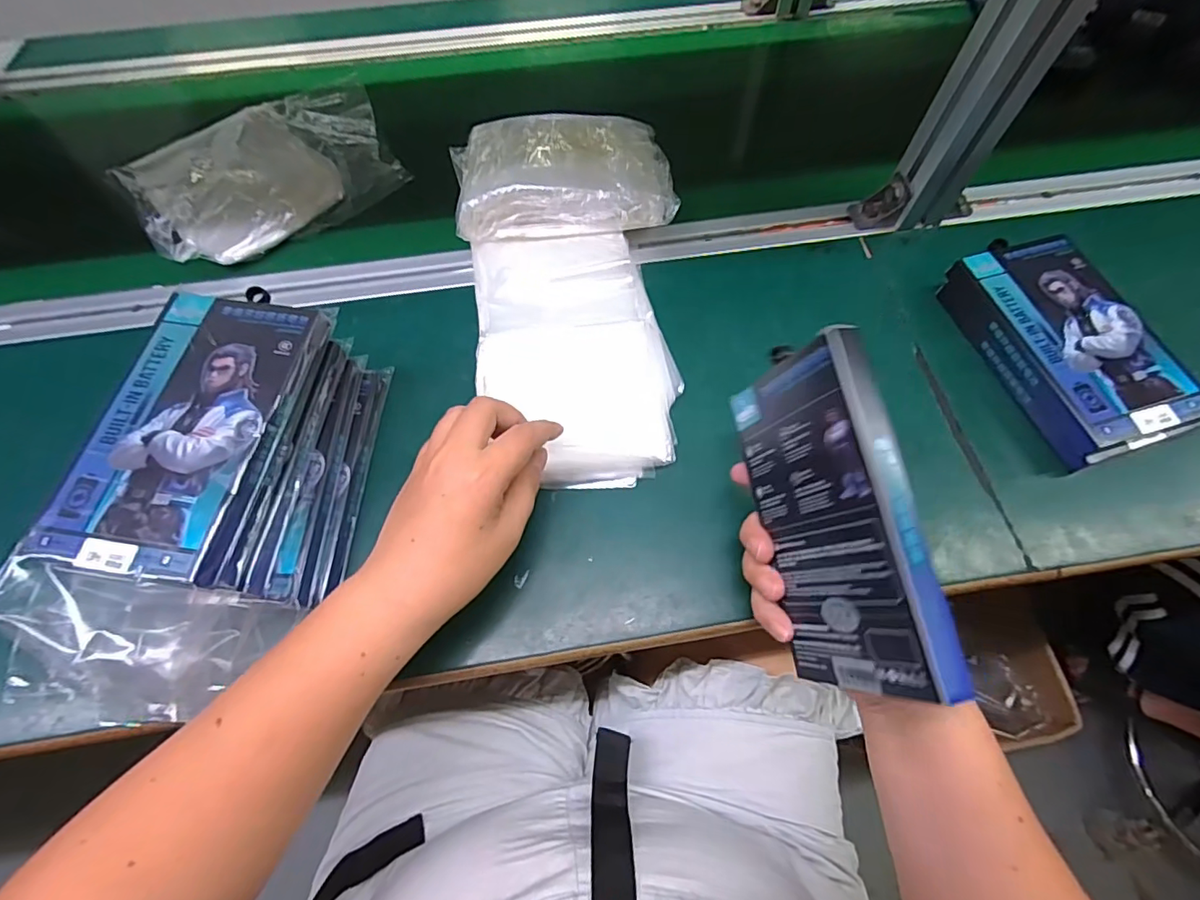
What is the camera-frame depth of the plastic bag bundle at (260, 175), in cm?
46.4
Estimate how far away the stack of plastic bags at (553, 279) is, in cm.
41.0
